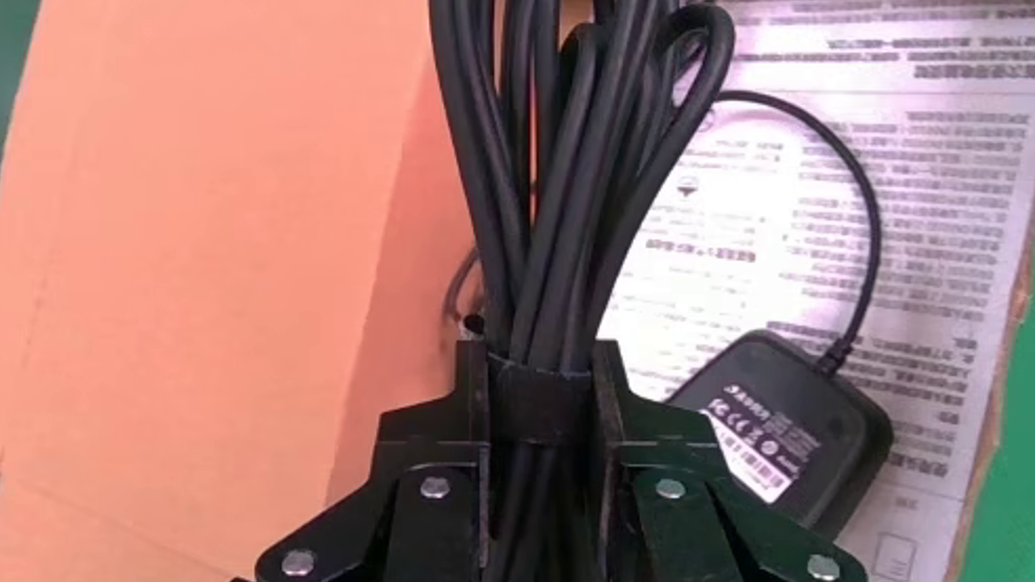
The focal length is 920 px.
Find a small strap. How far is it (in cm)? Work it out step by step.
Location: (539, 398)
Edges: (531, 443), (541, 370)
Size in pixels = √((541 − 531)² + (443 − 370)²) = 74 px
Real size ≈ 1.2 cm
Depth = focal length × real size ÷ size in pixels = 920 × 1.2 ÷ 74 = 14.9 cm
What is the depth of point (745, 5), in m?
0.267
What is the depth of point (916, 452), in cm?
23.2
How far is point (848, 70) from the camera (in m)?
0.249
